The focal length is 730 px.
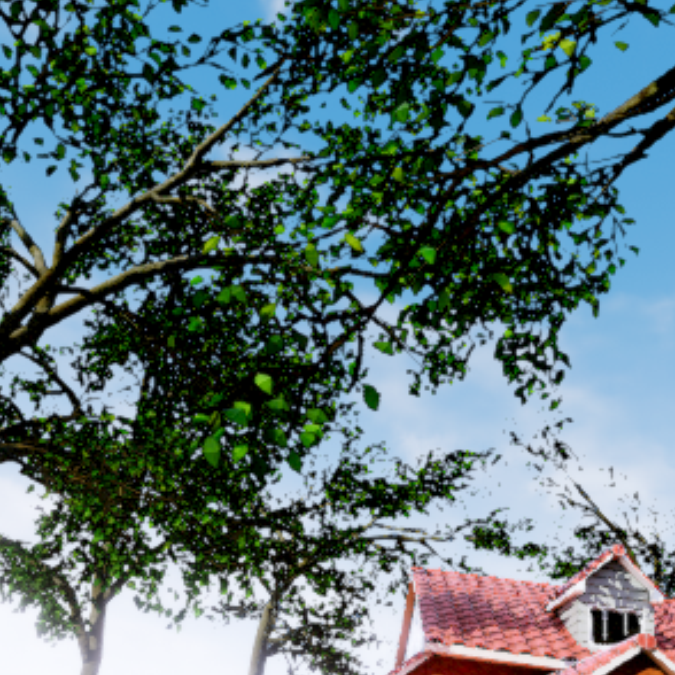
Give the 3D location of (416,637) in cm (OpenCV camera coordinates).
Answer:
(249, 972, 2290)

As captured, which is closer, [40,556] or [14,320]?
[14,320]

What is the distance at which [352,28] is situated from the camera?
526cm

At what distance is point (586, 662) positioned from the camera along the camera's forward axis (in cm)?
1369

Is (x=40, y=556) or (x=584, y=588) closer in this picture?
(x=40, y=556)

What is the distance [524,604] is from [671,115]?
60.5 feet

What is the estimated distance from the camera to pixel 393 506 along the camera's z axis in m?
18.8

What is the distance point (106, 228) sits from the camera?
13.5 meters

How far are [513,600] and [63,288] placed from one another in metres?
15.8

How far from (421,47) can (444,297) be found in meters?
1.60

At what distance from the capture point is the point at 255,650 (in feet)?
98.6

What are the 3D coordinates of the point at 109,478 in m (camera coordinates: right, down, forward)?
(-3.25, 2.03, 10.09)

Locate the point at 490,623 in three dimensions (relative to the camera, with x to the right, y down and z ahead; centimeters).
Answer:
(407, 779, 1935)

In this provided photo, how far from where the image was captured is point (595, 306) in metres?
7.75

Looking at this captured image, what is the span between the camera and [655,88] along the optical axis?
5.24 metres

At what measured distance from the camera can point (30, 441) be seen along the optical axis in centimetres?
1166

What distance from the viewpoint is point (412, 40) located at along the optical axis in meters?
4.48

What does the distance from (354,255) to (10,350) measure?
31.4ft

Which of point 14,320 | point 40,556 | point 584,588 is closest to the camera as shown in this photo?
point 14,320

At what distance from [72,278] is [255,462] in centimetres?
1576

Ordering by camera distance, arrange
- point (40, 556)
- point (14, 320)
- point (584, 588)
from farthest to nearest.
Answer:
point (584, 588)
point (40, 556)
point (14, 320)

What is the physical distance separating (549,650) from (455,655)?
2325 millimetres
